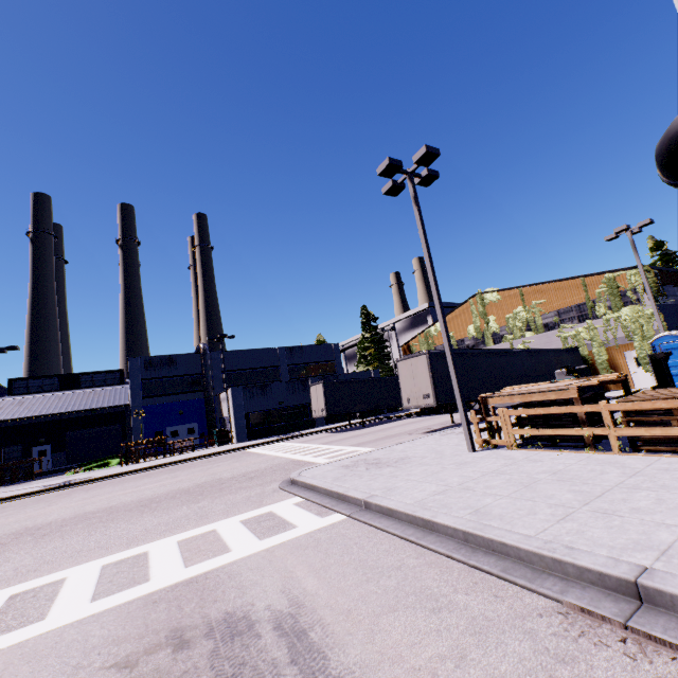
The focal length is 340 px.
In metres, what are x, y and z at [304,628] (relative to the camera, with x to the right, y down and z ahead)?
(-0.40, 3.36, 3.93)

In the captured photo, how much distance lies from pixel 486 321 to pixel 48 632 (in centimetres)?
3251

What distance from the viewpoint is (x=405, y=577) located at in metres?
4.63

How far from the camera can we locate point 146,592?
5.48m

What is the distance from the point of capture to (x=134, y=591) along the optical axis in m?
5.59

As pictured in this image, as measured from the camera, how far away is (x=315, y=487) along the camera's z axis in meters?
9.70

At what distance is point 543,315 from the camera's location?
27.2 m

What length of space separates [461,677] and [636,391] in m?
25.6

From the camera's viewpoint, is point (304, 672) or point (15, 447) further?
point (15, 447)

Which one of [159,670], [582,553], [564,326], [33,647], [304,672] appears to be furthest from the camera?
[564,326]

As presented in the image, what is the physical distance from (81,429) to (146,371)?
10.8 m

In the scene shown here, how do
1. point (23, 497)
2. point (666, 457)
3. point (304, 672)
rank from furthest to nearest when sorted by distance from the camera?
point (23, 497), point (666, 457), point (304, 672)

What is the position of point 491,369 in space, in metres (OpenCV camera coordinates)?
(8.71, 1.73, 19.42)

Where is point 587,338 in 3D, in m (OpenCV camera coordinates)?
(17.82, -0.04, 24.31)

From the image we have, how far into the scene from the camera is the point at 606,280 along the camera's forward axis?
23.2 meters

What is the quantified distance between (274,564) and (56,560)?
5.90m

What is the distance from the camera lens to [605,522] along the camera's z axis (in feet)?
15.3

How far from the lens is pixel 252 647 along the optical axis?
12.3 ft

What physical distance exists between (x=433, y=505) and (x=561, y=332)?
24840 millimetres

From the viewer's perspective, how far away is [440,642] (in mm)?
3375

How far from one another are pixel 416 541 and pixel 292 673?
282 cm

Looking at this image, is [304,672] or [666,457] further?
[666,457]

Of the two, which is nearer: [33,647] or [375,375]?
[33,647]
